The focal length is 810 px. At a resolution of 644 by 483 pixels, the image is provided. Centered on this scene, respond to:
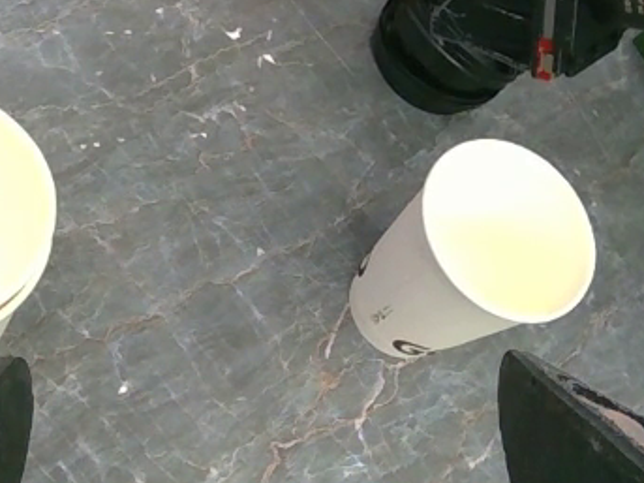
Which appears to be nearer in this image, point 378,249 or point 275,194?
point 378,249

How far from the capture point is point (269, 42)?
1.637ft

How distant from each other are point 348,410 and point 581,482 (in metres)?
0.316

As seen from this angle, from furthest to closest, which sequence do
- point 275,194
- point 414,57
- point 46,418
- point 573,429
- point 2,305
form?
1. point 414,57
2. point 275,194
3. point 46,418
4. point 2,305
5. point 573,429

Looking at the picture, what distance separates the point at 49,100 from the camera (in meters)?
0.426

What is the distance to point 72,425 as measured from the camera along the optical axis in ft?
1.196

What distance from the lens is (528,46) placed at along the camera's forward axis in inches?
16.42

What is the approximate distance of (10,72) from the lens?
42.3 centimetres

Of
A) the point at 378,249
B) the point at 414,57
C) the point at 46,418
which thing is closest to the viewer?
the point at 46,418

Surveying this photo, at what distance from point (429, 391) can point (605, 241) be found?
0.584ft

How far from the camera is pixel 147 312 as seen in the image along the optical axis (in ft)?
1.313

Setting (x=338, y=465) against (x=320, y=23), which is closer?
(x=338, y=465)

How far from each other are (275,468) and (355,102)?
0.230 m

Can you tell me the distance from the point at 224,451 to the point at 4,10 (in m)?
0.265

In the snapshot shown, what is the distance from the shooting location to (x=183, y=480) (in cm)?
37.4

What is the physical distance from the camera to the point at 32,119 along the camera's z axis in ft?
1.369

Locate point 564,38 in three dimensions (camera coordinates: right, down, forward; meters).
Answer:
(0.110, -0.092, 0.382)

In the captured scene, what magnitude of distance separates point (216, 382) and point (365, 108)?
7.95 inches

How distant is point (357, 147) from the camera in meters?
0.493

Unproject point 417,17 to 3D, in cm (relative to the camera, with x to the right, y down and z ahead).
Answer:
(5.6, -13.3, 49.2)

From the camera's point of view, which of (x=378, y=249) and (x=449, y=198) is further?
(x=378, y=249)

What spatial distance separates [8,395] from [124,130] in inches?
12.62

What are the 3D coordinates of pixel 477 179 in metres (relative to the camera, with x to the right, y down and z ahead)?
(0.071, -0.028, 0.379)
